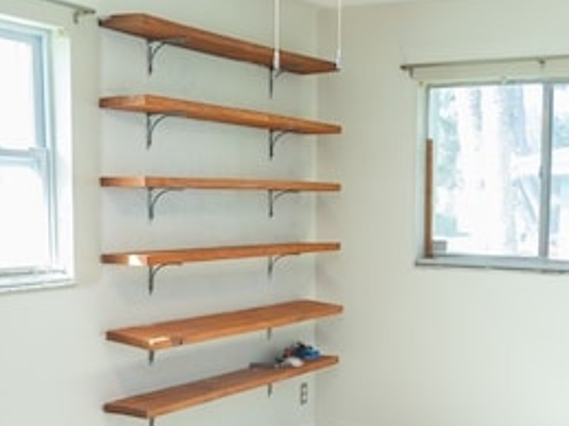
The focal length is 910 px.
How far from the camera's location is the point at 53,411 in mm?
3382

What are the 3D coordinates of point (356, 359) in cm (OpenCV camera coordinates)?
(38, 77, 476)

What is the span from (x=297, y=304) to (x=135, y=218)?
3.89 feet

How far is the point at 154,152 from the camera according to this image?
3.85 meters

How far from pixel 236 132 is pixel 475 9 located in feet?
4.27

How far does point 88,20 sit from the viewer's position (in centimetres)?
353

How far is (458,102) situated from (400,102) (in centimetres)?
29

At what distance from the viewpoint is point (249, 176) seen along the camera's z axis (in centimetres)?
438

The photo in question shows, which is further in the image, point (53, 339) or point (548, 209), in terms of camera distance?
point (548, 209)

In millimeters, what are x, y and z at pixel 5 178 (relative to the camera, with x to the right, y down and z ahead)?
(-962, -112, 3319)

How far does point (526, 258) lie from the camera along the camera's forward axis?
4.34 m

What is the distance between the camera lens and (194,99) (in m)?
4.05

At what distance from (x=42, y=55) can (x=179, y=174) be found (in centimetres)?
79

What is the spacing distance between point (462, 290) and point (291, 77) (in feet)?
4.50

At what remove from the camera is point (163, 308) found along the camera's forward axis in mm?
3876

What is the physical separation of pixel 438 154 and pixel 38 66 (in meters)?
2.04

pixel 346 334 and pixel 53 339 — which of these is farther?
pixel 346 334

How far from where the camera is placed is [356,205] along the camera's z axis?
4.76m

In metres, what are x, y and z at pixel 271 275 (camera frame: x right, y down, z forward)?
(-0.06, 0.31, 4.55)

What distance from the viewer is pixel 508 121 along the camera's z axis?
4.42 m

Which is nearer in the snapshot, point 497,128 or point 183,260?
point 183,260
